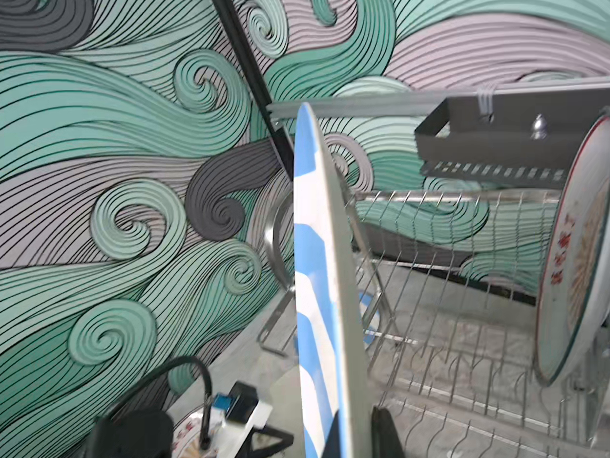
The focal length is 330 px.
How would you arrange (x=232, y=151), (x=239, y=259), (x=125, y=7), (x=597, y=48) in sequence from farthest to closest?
(x=239, y=259) → (x=232, y=151) → (x=125, y=7) → (x=597, y=48)

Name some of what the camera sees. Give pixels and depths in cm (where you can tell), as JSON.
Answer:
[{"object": "dish rack", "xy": [462, 356], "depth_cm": 56.6}, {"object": "blue-and-white striped plate", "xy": [320, 278]}, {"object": "orange sunburst plate", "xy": [584, 254]}]

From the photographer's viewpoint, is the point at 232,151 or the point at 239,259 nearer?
the point at 232,151

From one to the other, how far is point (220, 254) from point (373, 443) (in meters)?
0.812

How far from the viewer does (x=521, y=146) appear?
1.093 ft

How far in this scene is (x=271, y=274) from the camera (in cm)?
96.6

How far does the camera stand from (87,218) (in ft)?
2.229

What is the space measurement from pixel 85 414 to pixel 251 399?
21.18 inches

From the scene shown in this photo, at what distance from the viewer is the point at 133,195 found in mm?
720

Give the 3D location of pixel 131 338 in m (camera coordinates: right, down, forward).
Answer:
(-0.353, 0.216, 0.760)

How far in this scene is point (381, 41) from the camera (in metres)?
0.552

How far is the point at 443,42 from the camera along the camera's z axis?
0.482m

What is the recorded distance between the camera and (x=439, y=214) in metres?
0.682

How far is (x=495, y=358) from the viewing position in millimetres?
533

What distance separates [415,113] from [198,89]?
0.473m

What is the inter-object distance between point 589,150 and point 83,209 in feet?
2.506

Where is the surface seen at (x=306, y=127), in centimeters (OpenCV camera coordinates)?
(0.2, -3.5, 12.6)

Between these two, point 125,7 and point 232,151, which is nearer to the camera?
point 125,7
